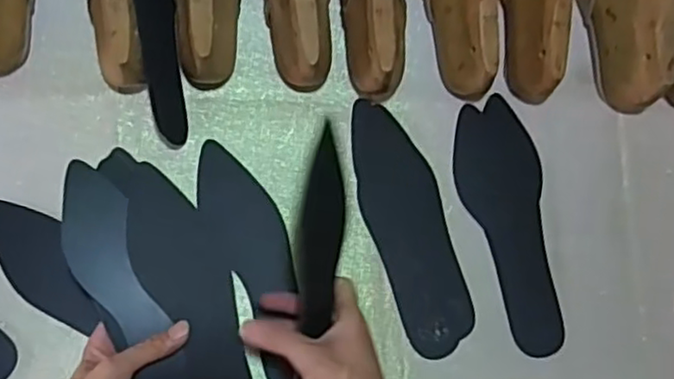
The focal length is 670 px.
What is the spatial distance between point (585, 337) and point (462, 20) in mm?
349

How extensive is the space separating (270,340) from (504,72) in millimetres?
400

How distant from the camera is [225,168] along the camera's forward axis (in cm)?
68.6

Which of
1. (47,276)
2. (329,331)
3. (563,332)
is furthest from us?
(563,332)

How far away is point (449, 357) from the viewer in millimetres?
682

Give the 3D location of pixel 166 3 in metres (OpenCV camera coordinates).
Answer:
(-0.175, -0.190, 0.669)

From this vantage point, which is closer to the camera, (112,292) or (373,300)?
(112,292)

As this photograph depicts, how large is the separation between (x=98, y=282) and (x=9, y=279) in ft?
0.431

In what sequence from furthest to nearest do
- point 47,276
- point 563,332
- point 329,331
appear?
point 563,332
point 47,276
point 329,331

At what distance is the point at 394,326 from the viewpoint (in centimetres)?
68.6

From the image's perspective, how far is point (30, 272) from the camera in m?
0.638

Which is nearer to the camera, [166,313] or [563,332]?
[166,313]

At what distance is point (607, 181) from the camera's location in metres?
0.761

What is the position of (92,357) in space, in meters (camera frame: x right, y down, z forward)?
(-0.207, 0.141, 0.553)

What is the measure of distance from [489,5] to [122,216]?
40.6cm

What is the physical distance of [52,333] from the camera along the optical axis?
63.0cm

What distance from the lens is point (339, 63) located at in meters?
0.721

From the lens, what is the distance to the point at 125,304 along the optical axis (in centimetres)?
56.8

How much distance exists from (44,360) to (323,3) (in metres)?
0.443

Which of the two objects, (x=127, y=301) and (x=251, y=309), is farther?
(x=251, y=309)

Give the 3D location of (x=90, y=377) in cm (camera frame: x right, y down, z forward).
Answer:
(-19.8, 15.0, 52.4)

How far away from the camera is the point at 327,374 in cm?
52.6

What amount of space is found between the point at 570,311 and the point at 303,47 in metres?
0.385
